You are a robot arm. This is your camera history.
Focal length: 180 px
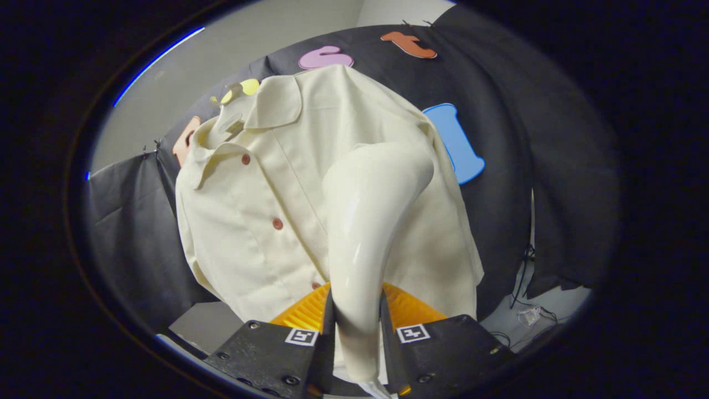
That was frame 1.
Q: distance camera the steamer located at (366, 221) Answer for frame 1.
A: 0.107 metres
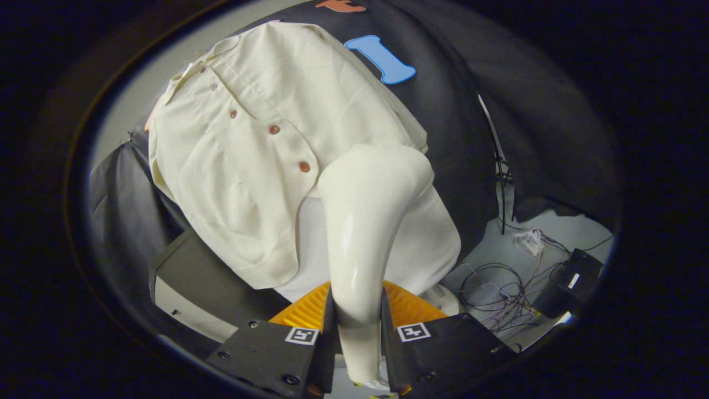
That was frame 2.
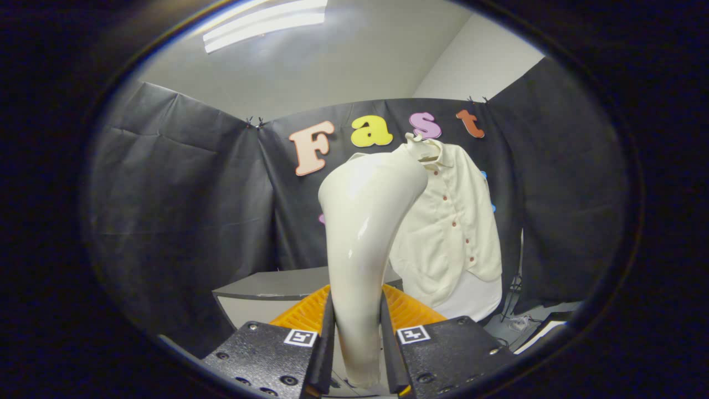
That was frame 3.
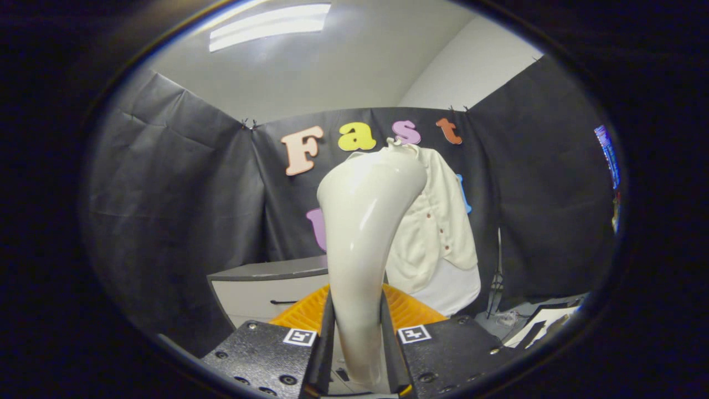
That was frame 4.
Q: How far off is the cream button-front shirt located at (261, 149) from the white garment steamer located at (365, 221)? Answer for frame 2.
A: 0.186 metres
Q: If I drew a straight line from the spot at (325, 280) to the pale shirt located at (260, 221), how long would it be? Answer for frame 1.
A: 0.111 metres
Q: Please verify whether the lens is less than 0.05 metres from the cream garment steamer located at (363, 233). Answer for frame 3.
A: no
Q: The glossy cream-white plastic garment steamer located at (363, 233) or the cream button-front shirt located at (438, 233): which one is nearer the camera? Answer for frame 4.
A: the glossy cream-white plastic garment steamer
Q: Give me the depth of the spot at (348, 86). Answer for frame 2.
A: 0.184 metres
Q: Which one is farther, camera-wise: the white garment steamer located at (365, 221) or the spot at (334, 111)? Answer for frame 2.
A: the spot at (334, 111)
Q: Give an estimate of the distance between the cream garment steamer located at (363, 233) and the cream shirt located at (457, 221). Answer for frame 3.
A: 0.497 metres
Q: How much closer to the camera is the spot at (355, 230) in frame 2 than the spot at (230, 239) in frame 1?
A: 0.096 metres
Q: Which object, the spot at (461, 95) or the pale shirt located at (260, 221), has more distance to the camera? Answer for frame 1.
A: the spot at (461, 95)
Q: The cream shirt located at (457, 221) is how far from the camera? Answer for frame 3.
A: 0.499 metres
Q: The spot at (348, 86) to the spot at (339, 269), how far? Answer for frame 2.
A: 0.235 metres
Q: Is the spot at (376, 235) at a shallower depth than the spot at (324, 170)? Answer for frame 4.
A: yes
